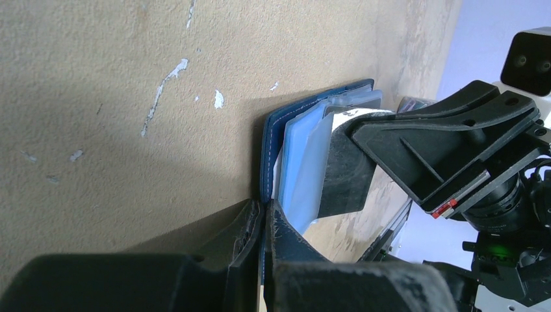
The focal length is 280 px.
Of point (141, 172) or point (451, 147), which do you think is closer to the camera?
point (141, 172)

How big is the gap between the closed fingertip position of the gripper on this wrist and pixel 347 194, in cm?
9.2

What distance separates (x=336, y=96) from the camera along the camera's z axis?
0.185 m

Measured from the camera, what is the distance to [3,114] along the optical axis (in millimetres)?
63

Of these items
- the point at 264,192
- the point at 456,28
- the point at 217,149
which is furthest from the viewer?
the point at 456,28

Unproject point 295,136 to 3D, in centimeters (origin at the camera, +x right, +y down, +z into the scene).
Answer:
(0.8, -1.1, 14.1)

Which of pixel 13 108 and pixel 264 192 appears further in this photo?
pixel 264 192

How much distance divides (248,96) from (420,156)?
13.6 cm

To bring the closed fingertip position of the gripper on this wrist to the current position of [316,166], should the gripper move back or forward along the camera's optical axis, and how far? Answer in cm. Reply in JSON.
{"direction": "forward", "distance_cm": 2.9}

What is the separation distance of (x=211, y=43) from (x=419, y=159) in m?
0.163

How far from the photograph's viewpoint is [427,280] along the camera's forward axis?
0.106 ft

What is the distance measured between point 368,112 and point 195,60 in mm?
128

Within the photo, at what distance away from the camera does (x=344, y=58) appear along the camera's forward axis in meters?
0.194

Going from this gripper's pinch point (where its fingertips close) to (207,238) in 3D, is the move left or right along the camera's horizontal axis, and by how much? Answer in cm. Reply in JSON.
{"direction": "left", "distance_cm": 2.6}

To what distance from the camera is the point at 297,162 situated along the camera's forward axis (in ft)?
0.500

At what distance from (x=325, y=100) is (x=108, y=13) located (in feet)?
0.407

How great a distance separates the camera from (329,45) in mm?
173

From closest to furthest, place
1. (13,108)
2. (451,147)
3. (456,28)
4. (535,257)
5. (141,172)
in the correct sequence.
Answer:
(13,108)
(141,172)
(451,147)
(535,257)
(456,28)

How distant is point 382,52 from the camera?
0.254 metres

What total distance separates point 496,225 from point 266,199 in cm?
23.1

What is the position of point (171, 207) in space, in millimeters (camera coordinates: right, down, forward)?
(-42, 19, 108)

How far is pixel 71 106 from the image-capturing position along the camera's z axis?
0.238ft

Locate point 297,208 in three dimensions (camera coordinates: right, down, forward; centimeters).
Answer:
(1.1, 3.0, 17.0)

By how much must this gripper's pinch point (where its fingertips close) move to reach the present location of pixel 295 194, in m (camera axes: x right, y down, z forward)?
(0.017, -0.004, 0.014)

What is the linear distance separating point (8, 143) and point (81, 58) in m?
0.026

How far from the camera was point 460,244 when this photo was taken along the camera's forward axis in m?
0.646

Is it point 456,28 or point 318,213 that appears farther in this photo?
point 456,28
